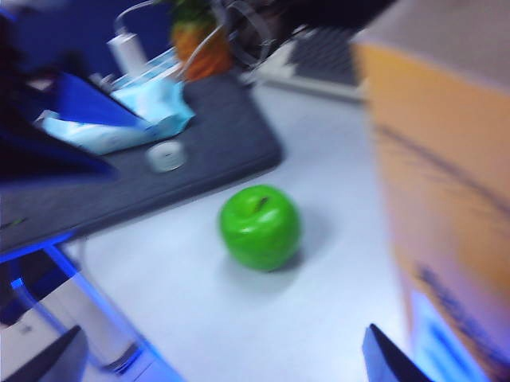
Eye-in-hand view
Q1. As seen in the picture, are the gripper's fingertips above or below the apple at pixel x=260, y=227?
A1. below

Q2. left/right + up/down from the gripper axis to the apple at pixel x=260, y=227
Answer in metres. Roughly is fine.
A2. right 0.01 m and down 0.12 m

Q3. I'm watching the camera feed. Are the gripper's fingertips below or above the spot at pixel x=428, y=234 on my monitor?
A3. below

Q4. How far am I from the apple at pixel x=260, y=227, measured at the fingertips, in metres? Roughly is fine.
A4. 0.23 m

